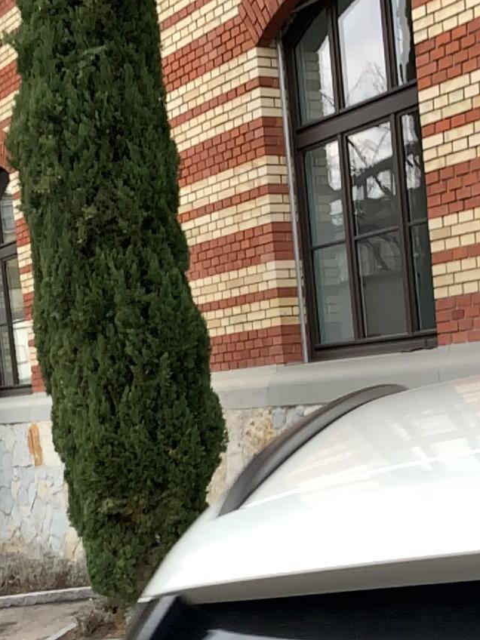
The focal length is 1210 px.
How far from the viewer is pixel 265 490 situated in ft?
3.75

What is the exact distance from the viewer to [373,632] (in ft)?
2.83

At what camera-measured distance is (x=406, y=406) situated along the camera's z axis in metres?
1.42

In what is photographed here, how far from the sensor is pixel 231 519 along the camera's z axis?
103cm
